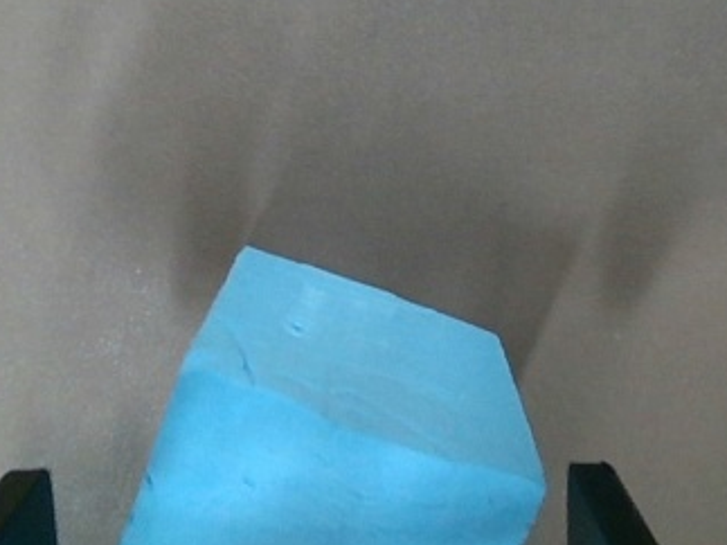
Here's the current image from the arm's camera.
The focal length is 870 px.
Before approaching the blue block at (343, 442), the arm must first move 0.007 meters right and 0.023 meters up.
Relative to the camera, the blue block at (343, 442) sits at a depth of 0.128 meters.
